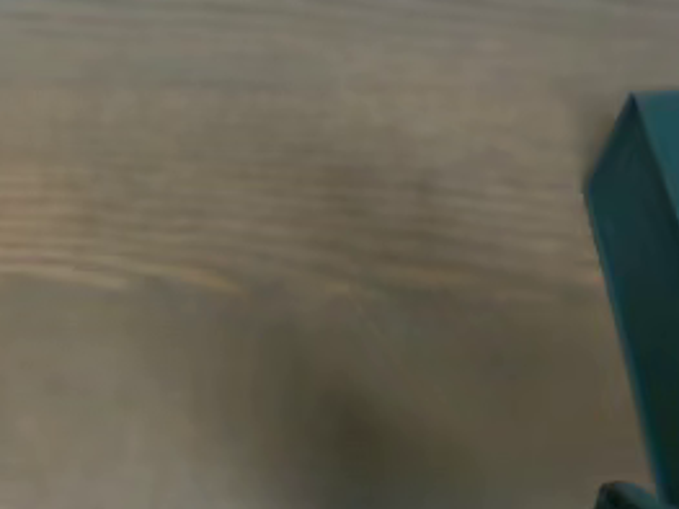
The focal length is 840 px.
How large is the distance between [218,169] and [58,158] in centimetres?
9.8

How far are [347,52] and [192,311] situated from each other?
0.21 m

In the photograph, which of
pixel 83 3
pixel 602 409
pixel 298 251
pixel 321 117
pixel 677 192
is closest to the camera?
pixel 677 192

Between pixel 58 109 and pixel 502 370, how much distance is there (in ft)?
1.00

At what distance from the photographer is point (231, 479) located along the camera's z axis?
0.40 metres

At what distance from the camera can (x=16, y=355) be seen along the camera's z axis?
420mm

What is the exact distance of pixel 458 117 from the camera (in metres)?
0.52

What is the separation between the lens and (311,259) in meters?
0.46

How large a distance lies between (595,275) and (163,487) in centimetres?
24.7

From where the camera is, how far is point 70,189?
1.561ft

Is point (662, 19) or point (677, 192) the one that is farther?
point (662, 19)

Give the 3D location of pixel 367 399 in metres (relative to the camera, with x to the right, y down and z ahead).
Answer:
(0.012, 0.070, 0.423)

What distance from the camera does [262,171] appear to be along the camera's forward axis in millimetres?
490

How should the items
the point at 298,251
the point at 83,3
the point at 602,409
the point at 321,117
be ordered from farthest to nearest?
the point at 83,3, the point at 321,117, the point at 298,251, the point at 602,409

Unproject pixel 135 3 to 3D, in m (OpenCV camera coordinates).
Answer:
(-0.141, -0.173, 0.560)

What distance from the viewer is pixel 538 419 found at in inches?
16.66

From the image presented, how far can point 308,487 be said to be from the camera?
1.303ft

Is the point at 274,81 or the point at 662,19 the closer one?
the point at 274,81

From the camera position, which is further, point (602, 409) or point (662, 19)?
point (662, 19)

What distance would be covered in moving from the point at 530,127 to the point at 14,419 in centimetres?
33.5

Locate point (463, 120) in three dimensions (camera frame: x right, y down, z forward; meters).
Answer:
(0.071, -0.081, 0.519)

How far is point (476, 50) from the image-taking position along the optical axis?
0.55 m

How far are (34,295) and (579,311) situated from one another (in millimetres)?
285
